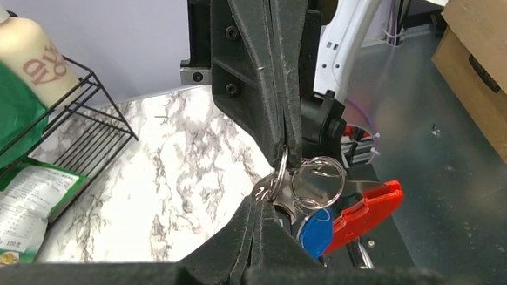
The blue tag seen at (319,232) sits 3 centimetres from the gripper's fingertips.
